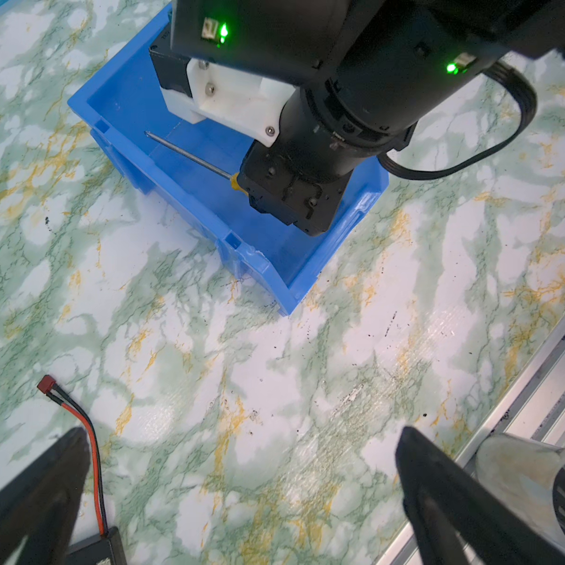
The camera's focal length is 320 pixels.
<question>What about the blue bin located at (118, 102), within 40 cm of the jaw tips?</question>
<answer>Yep.</answer>
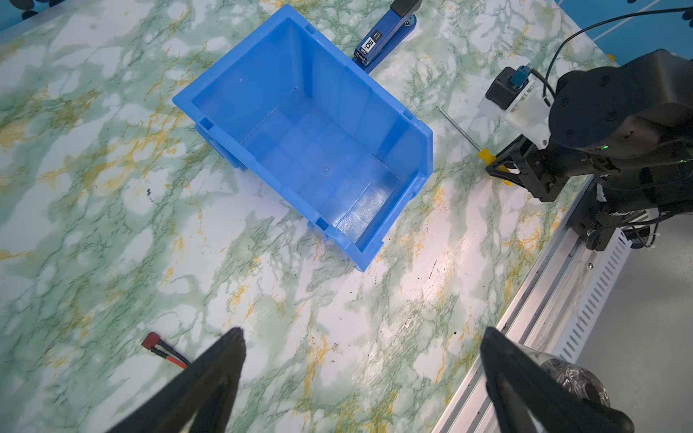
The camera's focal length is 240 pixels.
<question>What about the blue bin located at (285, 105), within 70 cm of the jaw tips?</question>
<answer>Yep.</answer>
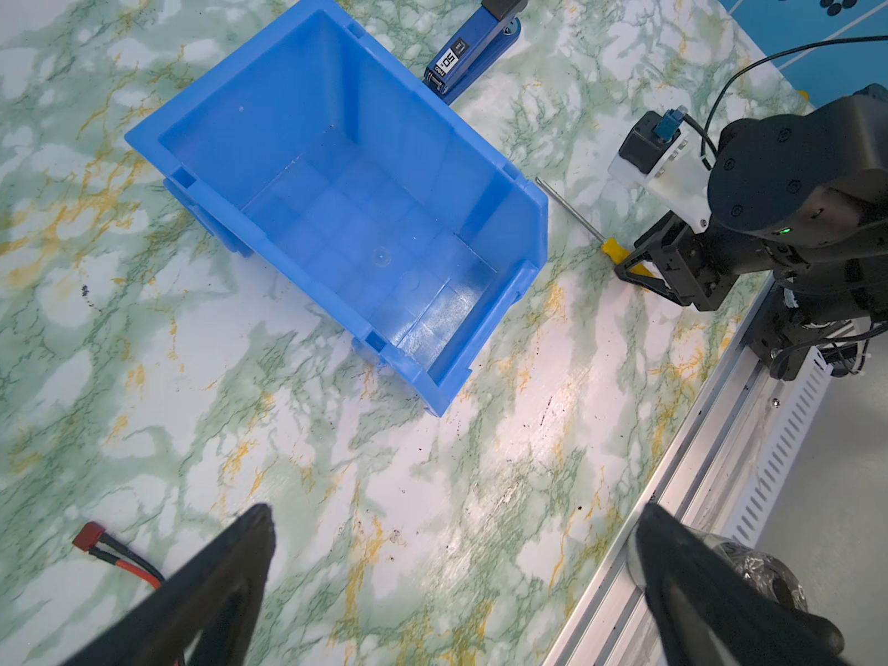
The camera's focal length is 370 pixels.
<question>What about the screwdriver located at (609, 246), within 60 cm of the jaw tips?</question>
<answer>Yep.</answer>
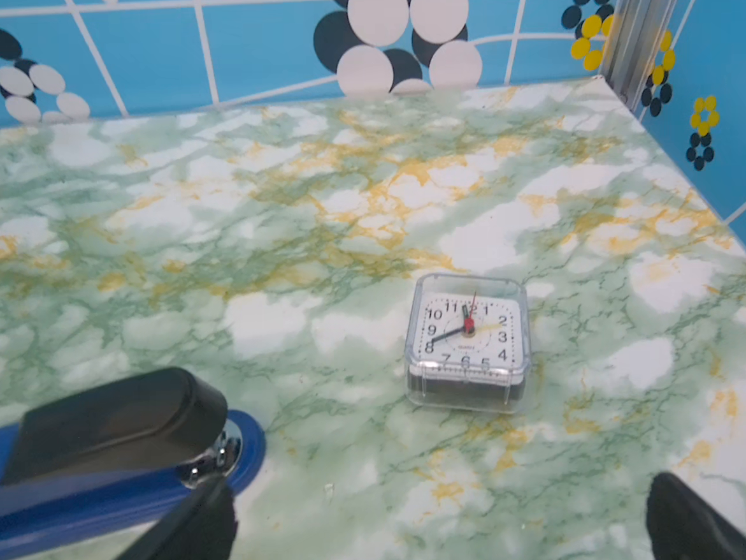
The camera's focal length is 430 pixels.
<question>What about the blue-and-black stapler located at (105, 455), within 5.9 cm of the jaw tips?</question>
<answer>Nope.</answer>
